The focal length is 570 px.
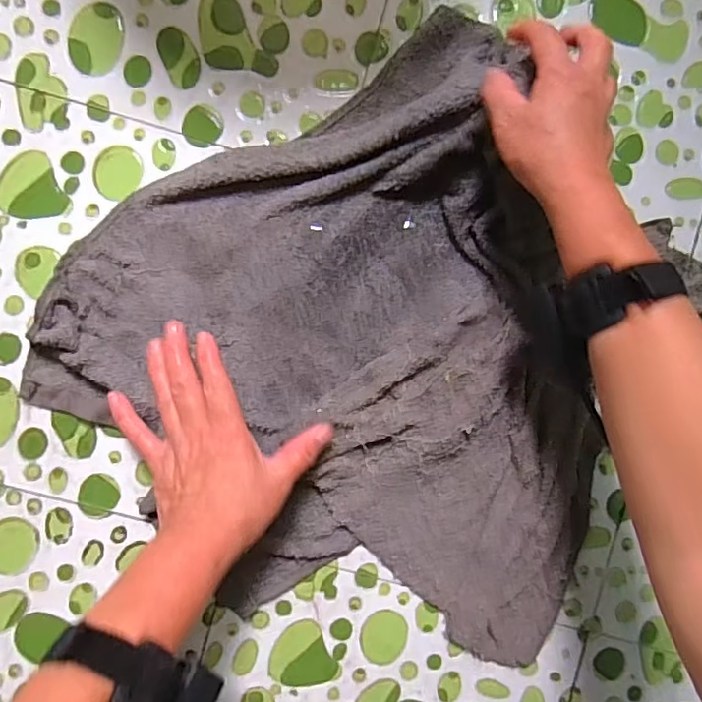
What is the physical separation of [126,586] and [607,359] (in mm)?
302

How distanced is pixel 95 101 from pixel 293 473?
12.73 inches

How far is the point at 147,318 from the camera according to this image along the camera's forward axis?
1.481 feet

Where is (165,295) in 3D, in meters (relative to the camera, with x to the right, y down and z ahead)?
(-0.142, -0.043, 0.453)

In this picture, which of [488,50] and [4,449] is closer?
[488,50]

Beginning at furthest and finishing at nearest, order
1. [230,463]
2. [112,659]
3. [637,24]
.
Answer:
1. [637,24]
2. [230,463]
3. [112,659]

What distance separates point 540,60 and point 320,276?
0.217 metres

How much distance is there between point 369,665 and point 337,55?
48.8 centimetres

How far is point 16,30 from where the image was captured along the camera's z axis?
1.488 ft

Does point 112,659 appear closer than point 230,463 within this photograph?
Yes

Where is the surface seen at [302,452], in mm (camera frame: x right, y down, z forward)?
(-33, 72, 410)

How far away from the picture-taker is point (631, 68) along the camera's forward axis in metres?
0.445

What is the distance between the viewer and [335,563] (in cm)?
46.1

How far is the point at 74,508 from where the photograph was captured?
462 millimetres

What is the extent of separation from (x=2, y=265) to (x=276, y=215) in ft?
0.698

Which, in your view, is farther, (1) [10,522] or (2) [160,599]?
(1) [10,522]

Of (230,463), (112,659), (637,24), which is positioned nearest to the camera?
(112,659)

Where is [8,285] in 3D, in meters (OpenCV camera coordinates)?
(-0.261, -0.051, 0.457)

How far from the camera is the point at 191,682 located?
1.127ft

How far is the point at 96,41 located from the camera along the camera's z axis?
0.452 m

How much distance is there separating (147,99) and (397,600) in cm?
44.3

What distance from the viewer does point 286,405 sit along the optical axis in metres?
0.455

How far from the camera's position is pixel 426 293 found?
1.482 feet
